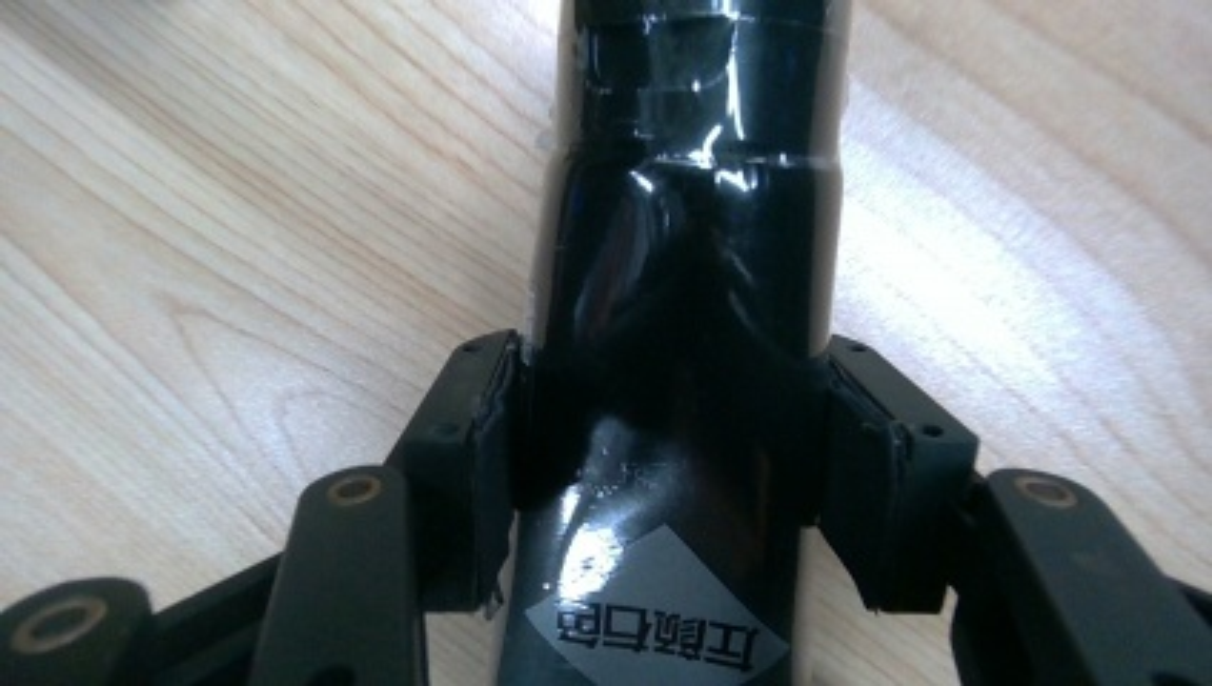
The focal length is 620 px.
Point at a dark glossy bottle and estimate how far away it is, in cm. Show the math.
Pixel: (667, 473)
Endpoints: (533, 331), (820, 356)
Apparent size = sqrt((820 - 533)**2 + (356 - 331)**2) = 288 px
Physical size ~ 3.8 cm
Distance from the camera = focal length * physical size / apparent size = 620 * 3.8 / 288 = 8.2 cm
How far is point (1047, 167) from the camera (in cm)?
10.6
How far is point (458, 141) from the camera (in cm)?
11.5
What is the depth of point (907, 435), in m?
0.071
